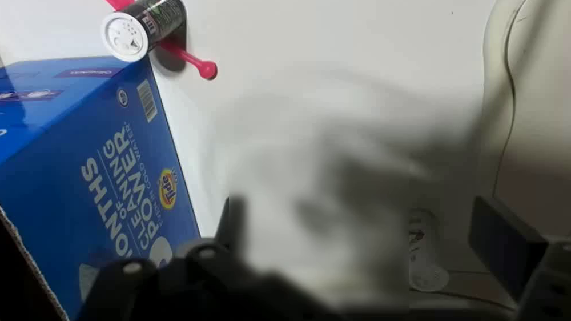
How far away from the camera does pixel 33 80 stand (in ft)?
1.369

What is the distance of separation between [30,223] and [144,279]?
23.8 centimetres

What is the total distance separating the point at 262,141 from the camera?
491 mm

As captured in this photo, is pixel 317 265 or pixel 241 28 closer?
pixel 241 28

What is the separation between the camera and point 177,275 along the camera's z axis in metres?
0.113

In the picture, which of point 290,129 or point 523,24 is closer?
point 523,24

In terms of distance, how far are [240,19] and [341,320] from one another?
38.6 centimetres

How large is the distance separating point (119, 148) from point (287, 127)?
0.593 ft

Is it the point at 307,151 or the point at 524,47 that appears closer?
the point at 524,47

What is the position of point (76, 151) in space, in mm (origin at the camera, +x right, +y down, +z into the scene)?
(-171, -7, 340)

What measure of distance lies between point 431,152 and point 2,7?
0.498 meters

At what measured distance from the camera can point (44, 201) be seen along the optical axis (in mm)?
304

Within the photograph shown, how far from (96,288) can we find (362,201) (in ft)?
1.427

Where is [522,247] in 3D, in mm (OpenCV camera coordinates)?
(72, 26, 128)

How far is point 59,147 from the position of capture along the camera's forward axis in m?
0.322

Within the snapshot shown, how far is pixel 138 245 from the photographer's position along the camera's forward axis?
41.9 centimetres

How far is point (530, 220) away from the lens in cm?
48.6

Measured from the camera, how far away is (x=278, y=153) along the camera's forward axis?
495mm

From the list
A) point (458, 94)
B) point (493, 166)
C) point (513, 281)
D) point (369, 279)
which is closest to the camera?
point (513, 281)

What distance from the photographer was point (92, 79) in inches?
15.71

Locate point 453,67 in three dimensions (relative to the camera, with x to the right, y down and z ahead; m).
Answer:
(0.165, -0.091, 0.413)

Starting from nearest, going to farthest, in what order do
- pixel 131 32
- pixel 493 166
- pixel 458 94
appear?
pixel 131 32 < pixel 458 94 < pixel 493 166

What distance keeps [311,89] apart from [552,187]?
0.935 ft
